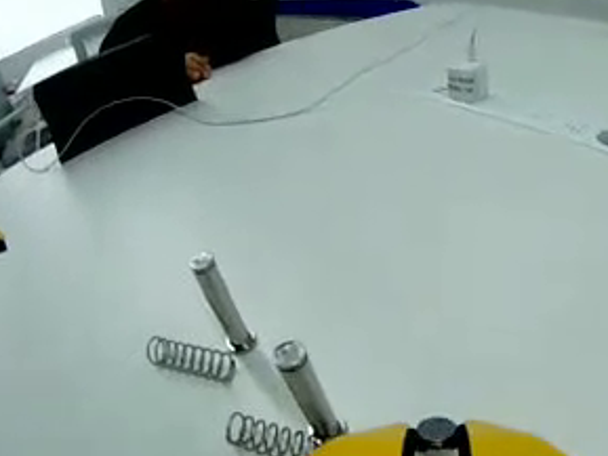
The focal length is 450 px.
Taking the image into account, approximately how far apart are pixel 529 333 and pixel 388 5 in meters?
3.061

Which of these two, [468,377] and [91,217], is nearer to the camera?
[468,377]

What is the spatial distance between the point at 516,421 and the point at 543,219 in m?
0.149

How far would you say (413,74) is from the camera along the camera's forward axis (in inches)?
21.09

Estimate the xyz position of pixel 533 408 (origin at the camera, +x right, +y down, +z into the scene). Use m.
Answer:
(0.092, 0.079, 0.158)

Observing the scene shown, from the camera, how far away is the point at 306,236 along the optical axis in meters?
0.297

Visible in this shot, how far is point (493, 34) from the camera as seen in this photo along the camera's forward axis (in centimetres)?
67.3

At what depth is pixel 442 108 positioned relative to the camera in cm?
43.1

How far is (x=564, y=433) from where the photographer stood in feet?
0.468

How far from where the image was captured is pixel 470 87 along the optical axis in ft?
1.346

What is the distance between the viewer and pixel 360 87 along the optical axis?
0.526 metres

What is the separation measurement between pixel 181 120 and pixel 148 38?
0.128 m

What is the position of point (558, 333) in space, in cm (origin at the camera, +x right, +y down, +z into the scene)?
(12.0, 5.3, 18.4)

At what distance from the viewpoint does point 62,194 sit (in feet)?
1.552

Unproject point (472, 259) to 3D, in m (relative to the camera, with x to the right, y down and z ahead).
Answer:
(0.096, 0.019, 0.242)

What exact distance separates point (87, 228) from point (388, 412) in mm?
328

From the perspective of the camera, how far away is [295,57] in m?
0.727

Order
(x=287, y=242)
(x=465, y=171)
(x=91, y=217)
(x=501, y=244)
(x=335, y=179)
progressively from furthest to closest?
(x=91, y=217) → (x=335, y=179) → (x=465, y=171) → (x=287, y=242) → (x=501, y=244)

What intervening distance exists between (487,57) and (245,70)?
39.9 centimetres

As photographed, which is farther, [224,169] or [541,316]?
[224,169]

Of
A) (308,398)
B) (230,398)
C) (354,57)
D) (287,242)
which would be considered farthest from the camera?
(354,57)

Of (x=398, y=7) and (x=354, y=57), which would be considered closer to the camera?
(x=354, y=57)

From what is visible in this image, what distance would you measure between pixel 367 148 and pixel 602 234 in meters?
0.216
